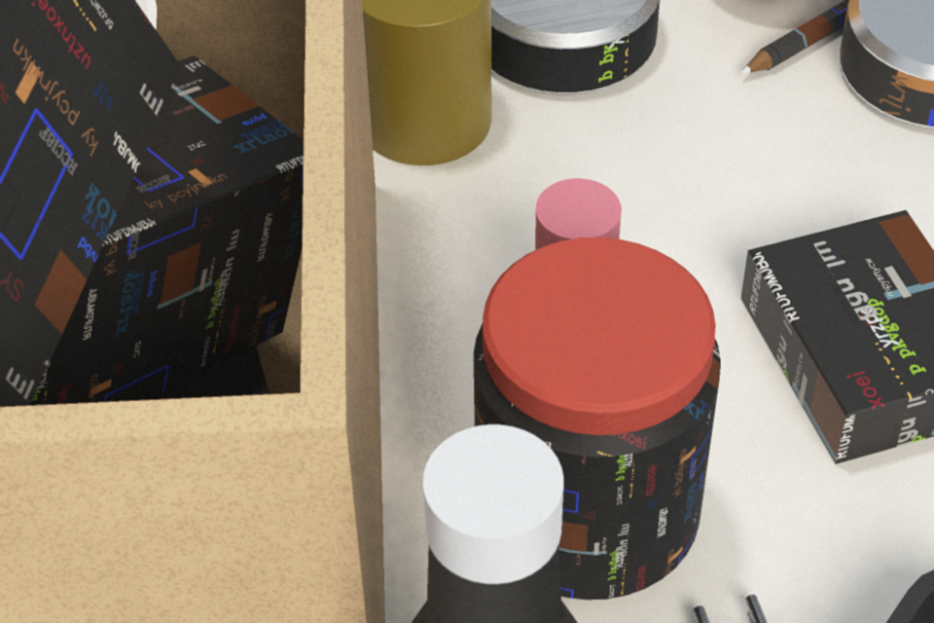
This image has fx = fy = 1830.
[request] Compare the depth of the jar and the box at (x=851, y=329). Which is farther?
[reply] The box is further.
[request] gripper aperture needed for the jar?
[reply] My estimate is 8 cm.
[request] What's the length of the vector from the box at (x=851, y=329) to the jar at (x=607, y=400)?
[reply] They're about 16 cm apart.
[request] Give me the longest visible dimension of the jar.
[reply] Estimated 13 cm.
